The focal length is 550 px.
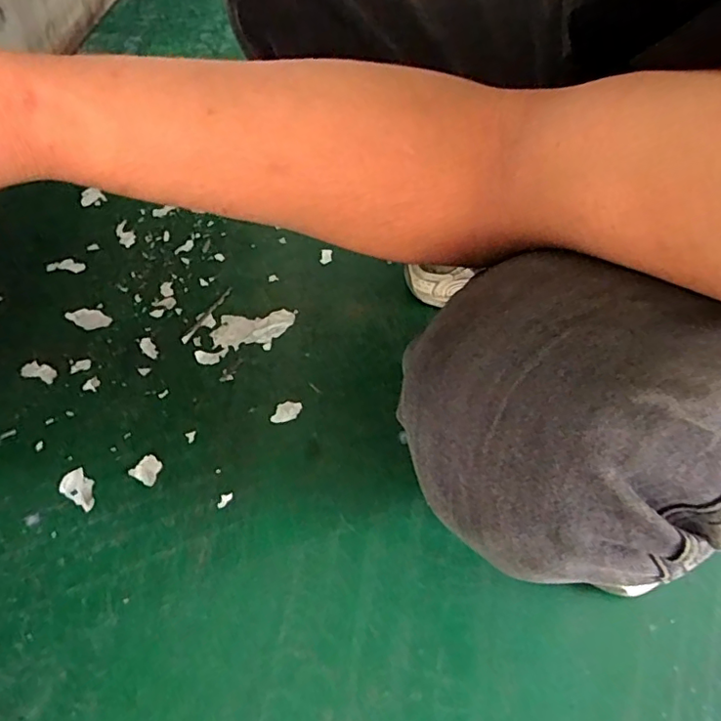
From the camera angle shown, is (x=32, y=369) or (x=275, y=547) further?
(x=32, y=369)

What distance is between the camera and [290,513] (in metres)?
0.588

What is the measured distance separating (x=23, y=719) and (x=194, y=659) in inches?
6.00

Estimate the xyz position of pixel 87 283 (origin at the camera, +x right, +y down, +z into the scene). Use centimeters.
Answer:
(-36.1, -10.1, 72.9)

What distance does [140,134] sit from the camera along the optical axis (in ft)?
0.755

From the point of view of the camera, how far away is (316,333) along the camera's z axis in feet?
2.292

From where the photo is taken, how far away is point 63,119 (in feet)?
0.715

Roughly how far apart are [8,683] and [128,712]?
0.117 m

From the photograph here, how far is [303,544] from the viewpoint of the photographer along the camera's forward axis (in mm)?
573

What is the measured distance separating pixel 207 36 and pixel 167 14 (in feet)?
0.312

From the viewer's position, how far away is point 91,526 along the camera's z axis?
1.896ft

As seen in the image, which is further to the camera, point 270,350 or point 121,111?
point 270,350

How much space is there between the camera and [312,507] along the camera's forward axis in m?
0.592

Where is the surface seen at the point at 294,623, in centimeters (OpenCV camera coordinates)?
(-6.4, 25.5, 53.5)

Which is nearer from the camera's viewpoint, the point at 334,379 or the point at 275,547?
the point at 275,547

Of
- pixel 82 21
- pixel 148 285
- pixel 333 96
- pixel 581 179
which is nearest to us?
pixel 581 179

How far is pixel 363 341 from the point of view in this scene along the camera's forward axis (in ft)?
2.256

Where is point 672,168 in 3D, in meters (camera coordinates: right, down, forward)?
(0.112, -0.069, 0.198)

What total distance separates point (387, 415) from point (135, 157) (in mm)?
450

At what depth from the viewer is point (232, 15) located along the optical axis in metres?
0.403

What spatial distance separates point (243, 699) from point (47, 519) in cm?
27.6

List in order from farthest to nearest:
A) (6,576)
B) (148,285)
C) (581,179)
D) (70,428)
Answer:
(148,285) → (70,428) → (6,576) → (581,179)

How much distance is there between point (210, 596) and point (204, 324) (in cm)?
32.6
